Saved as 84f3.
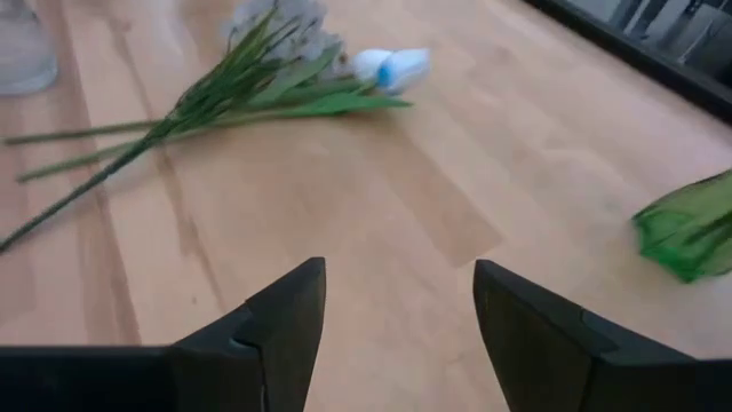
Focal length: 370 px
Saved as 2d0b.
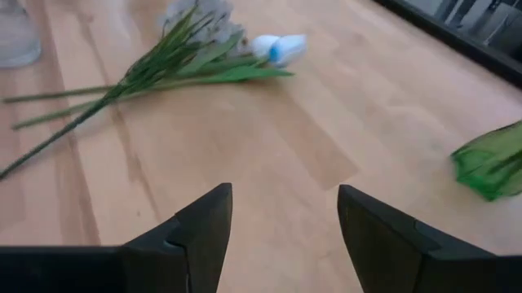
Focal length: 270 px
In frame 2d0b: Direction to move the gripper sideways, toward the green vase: right.
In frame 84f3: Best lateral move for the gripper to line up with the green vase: right.
